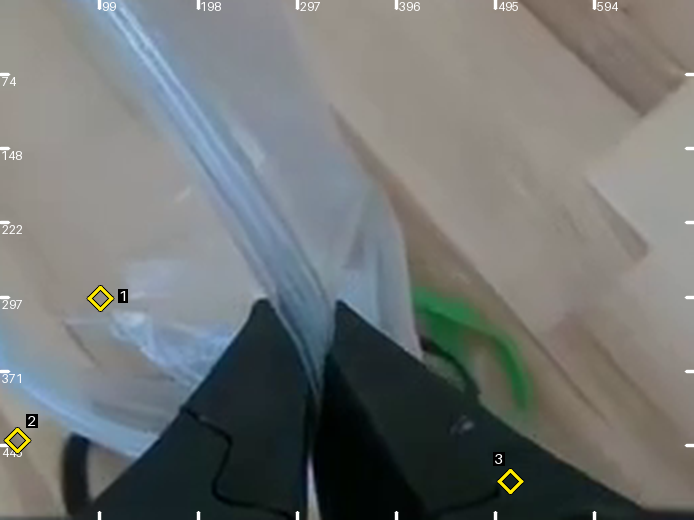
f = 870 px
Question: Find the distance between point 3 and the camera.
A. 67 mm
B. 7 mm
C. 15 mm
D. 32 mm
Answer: A

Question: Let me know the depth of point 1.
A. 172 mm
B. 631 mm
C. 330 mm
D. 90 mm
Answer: C

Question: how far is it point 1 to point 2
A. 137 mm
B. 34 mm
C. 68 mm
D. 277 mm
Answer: C

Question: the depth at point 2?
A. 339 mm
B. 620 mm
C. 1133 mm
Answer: A

